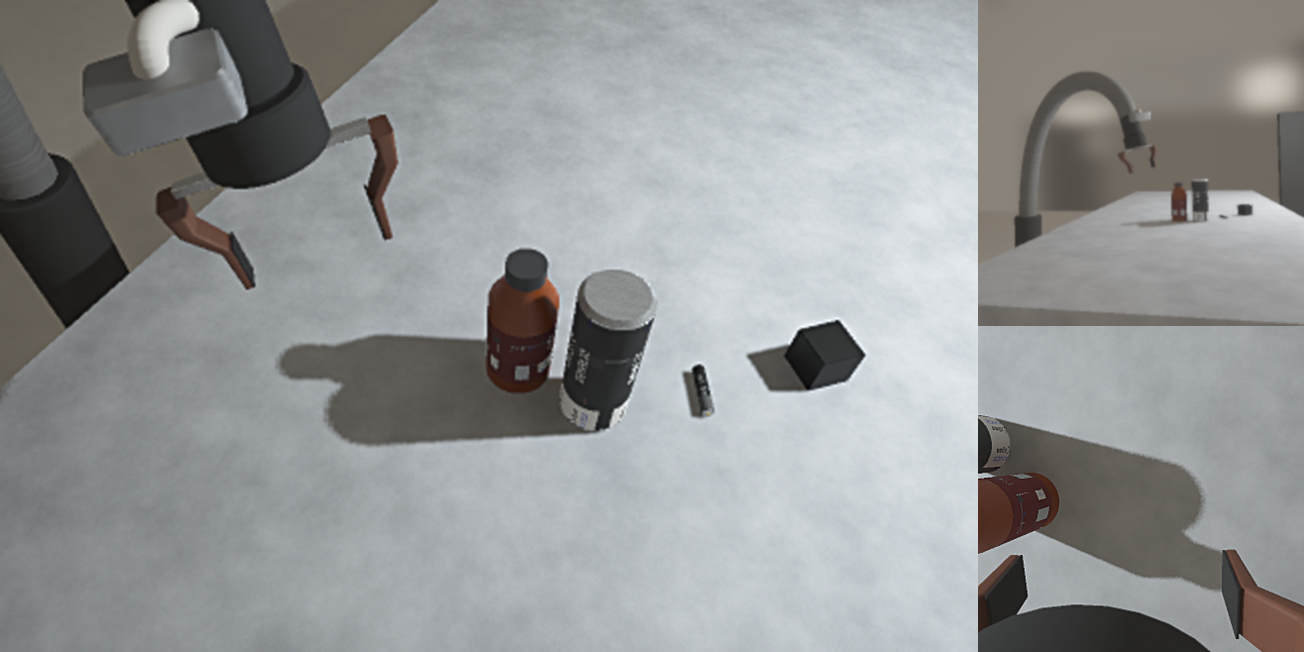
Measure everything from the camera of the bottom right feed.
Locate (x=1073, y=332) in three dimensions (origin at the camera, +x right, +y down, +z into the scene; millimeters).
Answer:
(-59, -139, 319)

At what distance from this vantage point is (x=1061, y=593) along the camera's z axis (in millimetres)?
349

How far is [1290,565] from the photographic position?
0.30 metres

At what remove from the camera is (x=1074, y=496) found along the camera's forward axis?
0.34 metres

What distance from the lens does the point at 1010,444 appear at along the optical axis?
0.34 meters

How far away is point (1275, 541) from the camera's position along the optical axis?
11.70 inches

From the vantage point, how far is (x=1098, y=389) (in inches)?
12.57

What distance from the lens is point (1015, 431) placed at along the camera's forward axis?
34.2 centimetres

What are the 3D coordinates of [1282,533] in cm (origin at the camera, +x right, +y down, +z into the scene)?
(12.0, 3.8, 29.5)

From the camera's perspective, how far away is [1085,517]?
335mm

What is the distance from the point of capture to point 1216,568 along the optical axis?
312mm
